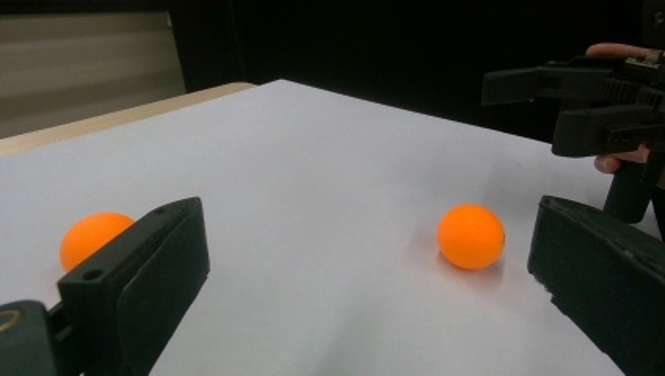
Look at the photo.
[INFO] breadth of the orange ball near [472, 235]: 3.8 centimeters
[INFO] the orange ball near [472, 235] depth: 19.9 centimeters
